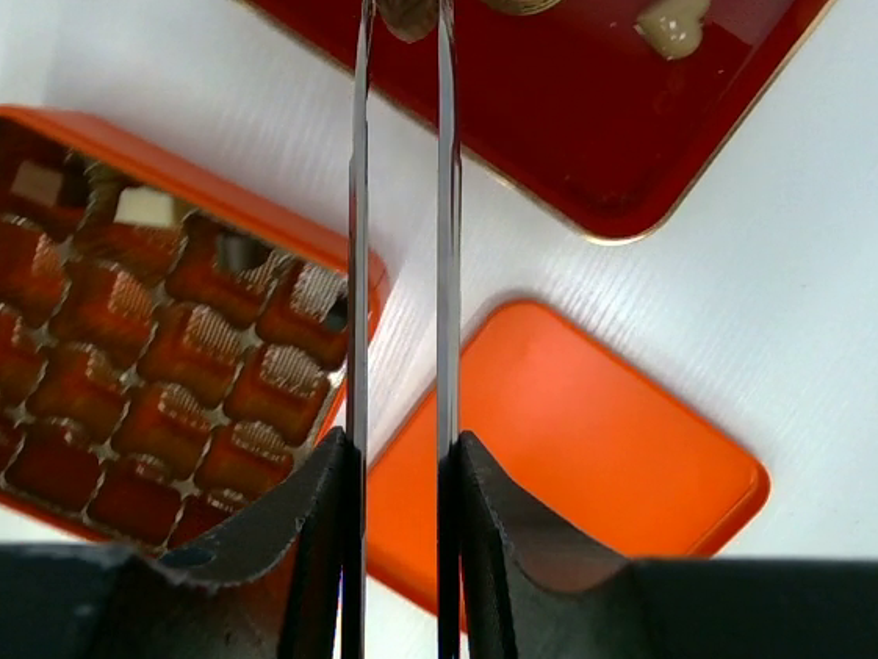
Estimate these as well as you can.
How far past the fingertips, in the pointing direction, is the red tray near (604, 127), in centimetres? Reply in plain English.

The axial distance from the jaws to the red tray near (604, 127) is 18.2 centimetres.

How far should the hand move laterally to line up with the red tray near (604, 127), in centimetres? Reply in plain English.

To line the gripper up with the red tray near (604, 127), it needs to move 9.0 centimetres to the right.

